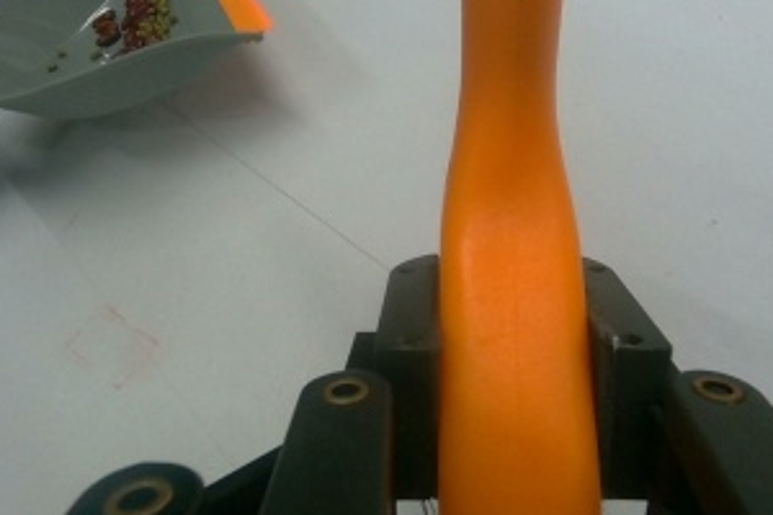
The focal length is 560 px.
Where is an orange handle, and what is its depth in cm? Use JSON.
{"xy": [519, 485], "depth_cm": 7.3}
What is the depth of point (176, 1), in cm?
30.0
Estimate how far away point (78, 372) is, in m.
0.24
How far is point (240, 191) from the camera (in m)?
0.28
